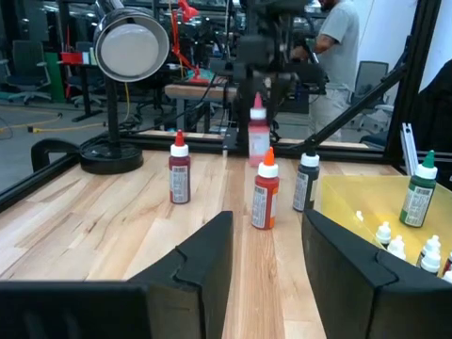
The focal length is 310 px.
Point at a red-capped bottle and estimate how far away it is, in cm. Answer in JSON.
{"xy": [180, 152], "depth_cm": 48.0}
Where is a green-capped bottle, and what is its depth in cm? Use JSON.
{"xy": [423, 182], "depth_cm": 45.7}
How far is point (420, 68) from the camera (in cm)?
71.8
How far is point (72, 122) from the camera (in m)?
3.515
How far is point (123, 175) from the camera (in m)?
0.600
